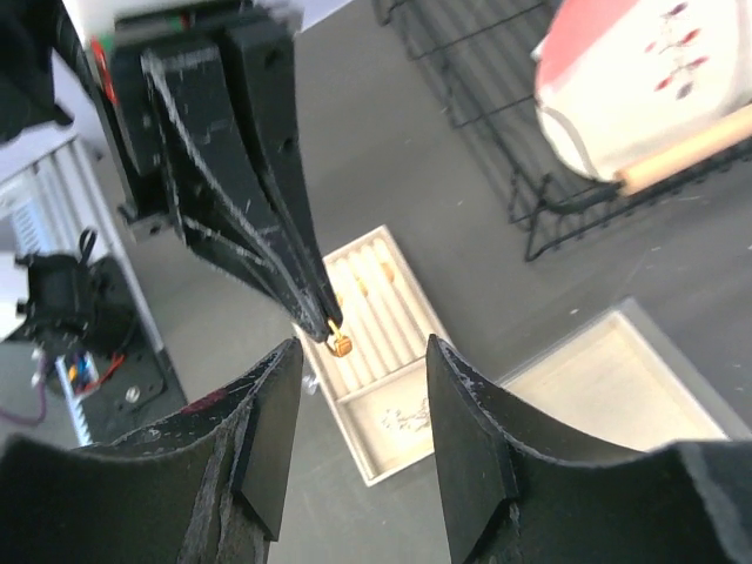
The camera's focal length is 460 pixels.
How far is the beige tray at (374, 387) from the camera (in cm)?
47.9
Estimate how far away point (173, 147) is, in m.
0.17
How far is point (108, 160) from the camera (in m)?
0.64
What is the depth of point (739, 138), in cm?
28.7
